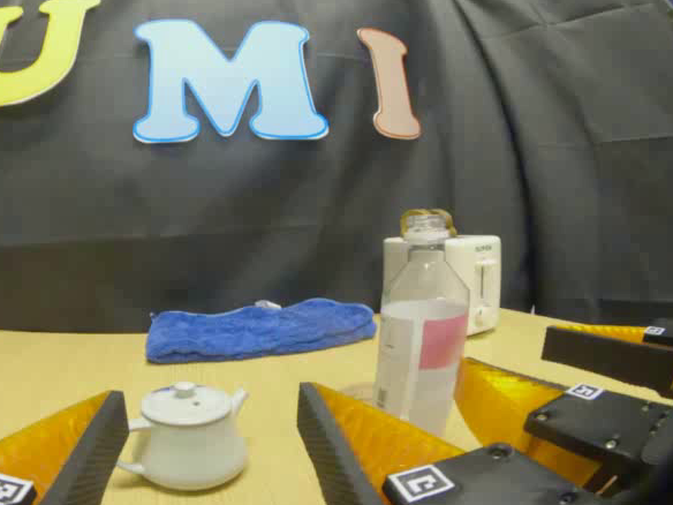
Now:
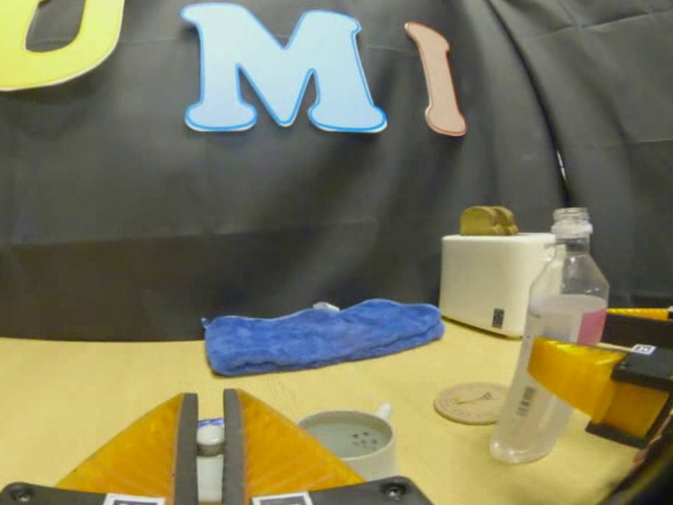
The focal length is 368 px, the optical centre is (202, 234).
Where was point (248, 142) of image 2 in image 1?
[192, 151]
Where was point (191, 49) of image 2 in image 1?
[143, 65]
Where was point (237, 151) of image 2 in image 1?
[182, 160]
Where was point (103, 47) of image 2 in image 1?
[61, 67]
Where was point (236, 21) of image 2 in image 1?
[186, 36]
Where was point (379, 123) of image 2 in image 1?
[321, 130]
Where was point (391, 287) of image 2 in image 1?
[335, 287]
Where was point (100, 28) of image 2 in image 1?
[60, 48]
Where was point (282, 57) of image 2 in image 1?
[228, 69]
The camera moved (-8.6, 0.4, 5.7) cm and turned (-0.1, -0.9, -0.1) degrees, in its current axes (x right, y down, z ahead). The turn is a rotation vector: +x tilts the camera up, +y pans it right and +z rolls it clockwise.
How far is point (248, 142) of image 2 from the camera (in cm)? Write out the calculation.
Match in image 1: (192, 151)
Lens distortion: too large to triangulate
Estimated depth ≈ 60.0 cm
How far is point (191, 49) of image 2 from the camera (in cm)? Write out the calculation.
Match in image 1: (143, 65)
Lens distortion: too large to triangulate
Estimated depth ≈ 59.2 cm
